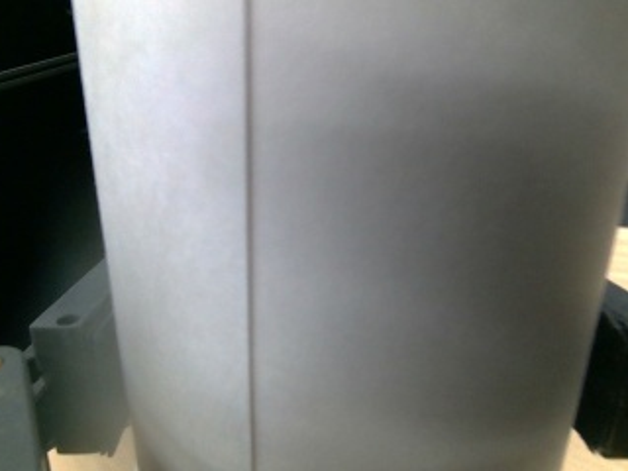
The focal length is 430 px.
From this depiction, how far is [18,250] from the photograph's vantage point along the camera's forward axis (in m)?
1.074

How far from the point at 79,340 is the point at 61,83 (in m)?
1.284

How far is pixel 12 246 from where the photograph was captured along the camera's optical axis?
1063mm

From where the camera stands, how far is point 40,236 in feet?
3.634

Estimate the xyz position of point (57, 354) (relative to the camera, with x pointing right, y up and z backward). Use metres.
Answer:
(-0.040, -0.019, -0.064)

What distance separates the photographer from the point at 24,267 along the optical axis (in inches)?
42.83

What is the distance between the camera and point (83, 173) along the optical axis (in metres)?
1.168

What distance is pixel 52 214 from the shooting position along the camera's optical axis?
112.2 cm

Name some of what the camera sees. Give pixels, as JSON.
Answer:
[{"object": "cup wall", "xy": [367, 236]}]

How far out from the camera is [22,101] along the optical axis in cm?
103.8

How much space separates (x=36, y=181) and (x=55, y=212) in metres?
0.096

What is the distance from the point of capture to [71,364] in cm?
6.5

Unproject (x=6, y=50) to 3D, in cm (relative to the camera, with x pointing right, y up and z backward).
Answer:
(-75.4, 45.6, -100.0)

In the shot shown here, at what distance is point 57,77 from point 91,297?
1.274 metres
